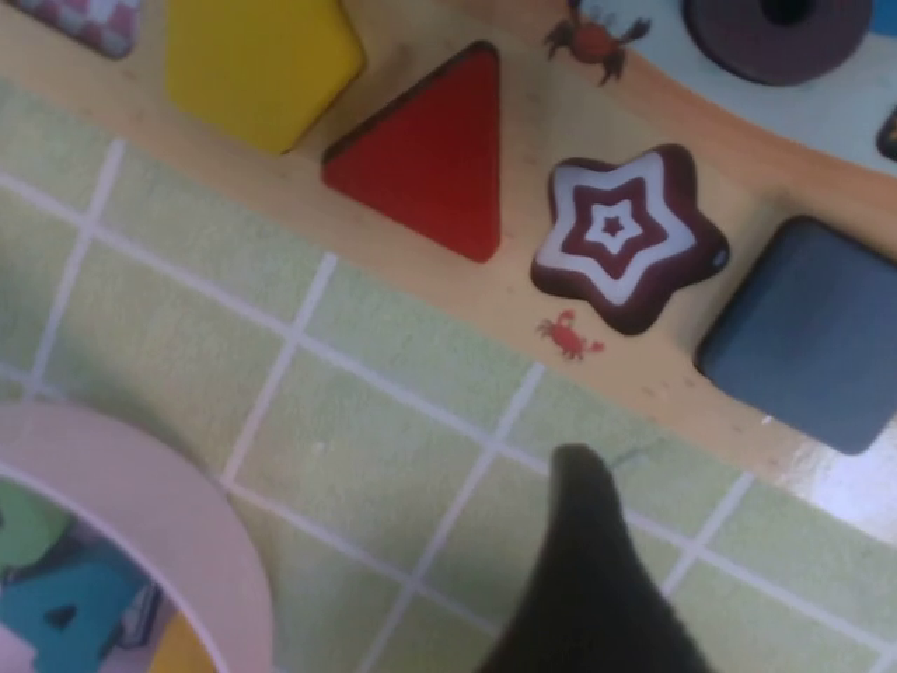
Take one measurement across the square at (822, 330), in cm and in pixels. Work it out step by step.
Physical size ~ 3.5 cm
Edge pixels: (776, 418), (866, 247)
Size in pixels = sqrt((866 - 776)**2 + (418 - 247)**2) = 193 px
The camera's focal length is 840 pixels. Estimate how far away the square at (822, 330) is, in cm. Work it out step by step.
Depth = focal length * physical size / size in pixels = 840 * 3.5 / 193 = 15.2 cm
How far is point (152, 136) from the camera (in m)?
0.178
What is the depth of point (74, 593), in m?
0.202
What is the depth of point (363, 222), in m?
0.174
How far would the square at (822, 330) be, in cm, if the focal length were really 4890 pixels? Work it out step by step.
Depth = focal length * physical size / size in pixels = 4890 * 3.5 / 193 = 88.7 cm
